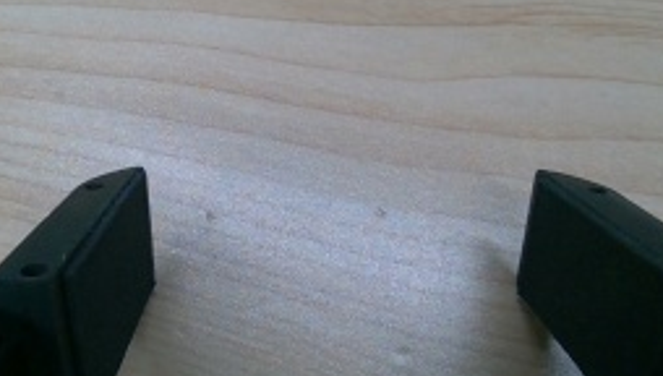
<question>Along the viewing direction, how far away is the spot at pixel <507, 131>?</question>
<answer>124 mm from the camera.</answer>
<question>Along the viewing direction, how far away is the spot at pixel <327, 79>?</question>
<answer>127 mm from the camera.</answer>
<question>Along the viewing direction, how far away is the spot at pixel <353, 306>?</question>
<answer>103 mm from the camera.</answer>
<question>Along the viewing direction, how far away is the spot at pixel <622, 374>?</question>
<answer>72 mm from the camera.</answer>
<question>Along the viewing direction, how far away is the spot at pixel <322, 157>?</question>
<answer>117 mm from the camera.</answer>
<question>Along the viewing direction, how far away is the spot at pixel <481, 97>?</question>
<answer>128 mm from the camera.</answer>
